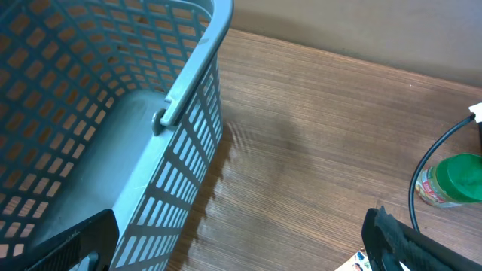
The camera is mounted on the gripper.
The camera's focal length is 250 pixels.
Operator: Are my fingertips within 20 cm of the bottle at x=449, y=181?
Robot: No.
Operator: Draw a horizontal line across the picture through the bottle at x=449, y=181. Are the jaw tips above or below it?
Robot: Below.
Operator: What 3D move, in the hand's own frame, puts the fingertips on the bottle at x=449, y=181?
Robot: Right by 28.5 cm, down by 13.0 cm, forward by 20.0 cm.
